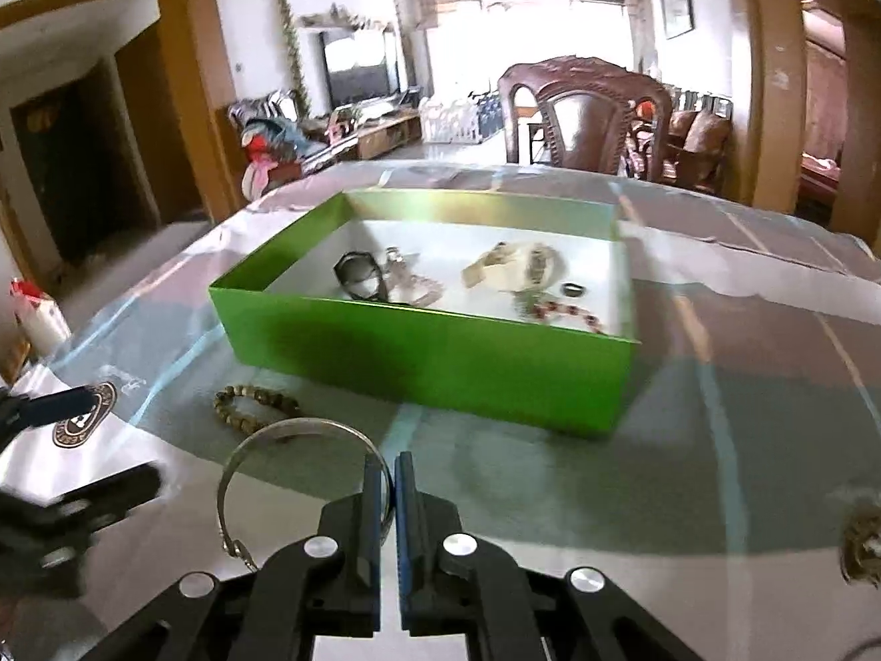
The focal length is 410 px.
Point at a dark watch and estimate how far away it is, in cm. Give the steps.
Position in the image: (359, 274)
Edge pixels: (341, 287), (381, 272)
Size in pixels = sqrt((381 - 341)^2 + (287 - 272)^2) = 43 px
True size ≈ 4.1 cm
Depth = focal length * true size / size in pixels = 410 * 4.1 / 43 = 39.1 cm
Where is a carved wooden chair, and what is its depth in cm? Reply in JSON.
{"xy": [585, 115], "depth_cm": 77.8}
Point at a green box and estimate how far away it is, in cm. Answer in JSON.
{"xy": [428, 354], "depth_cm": 22.4}
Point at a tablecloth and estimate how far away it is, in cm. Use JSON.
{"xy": [727, 460], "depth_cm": 18.0}
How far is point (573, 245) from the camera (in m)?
0.336
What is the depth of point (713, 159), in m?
1.632
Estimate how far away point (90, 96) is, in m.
2.759
